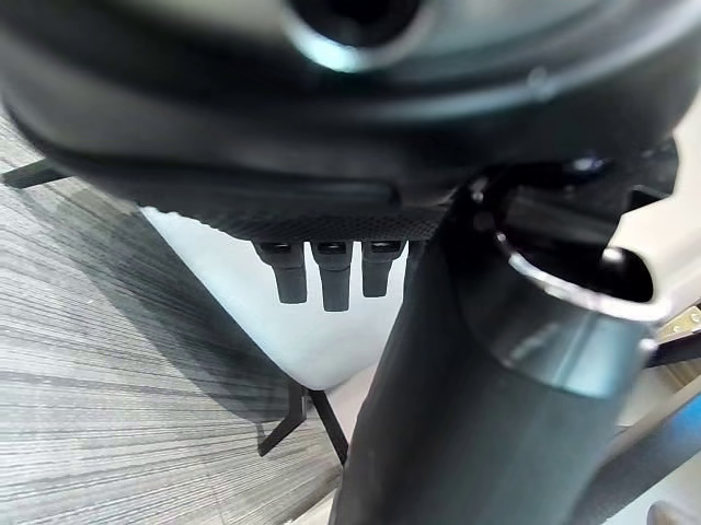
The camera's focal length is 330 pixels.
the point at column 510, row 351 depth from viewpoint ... 58 mm
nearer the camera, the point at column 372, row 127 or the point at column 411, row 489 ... the point at column 372, row 127
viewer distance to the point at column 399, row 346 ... 78 mm
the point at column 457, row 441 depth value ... 67 mm
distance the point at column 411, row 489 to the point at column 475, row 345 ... 40 mm
